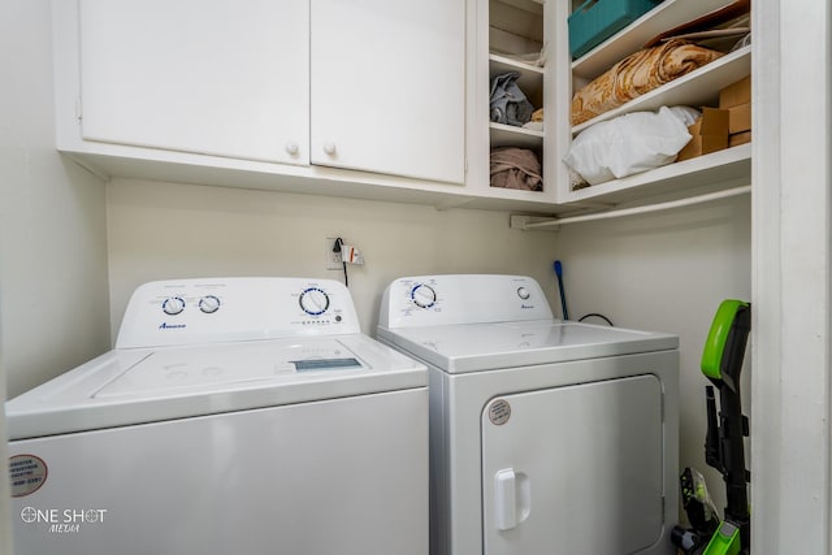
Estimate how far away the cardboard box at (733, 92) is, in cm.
106.6
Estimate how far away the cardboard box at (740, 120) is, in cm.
104.2
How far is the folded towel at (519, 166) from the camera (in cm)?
152.4
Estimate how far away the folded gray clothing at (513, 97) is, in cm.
154.1
